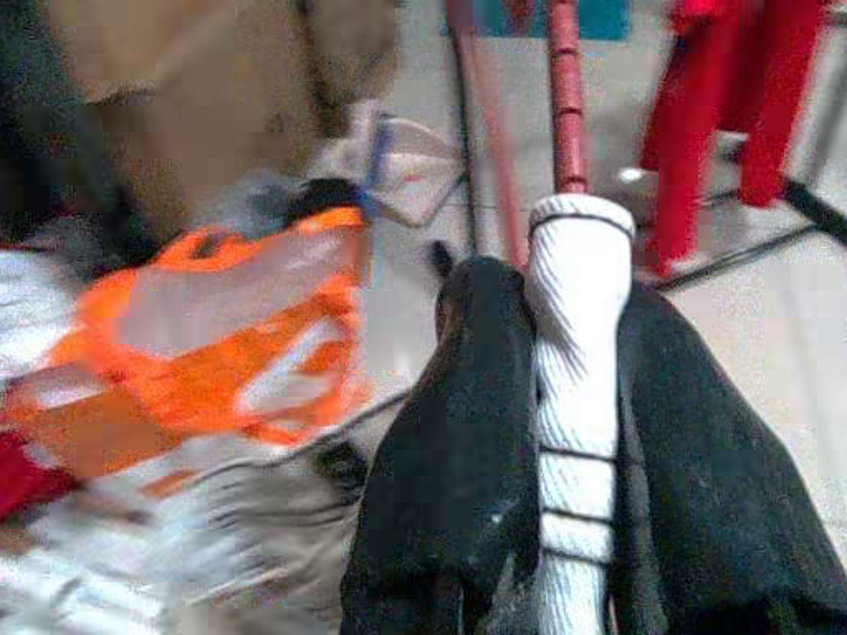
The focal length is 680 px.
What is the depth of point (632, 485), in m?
0.064
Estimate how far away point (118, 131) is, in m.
0.881
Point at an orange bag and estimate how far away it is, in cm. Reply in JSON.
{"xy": [196, 362], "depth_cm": 65.9}
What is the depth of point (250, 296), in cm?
73.2
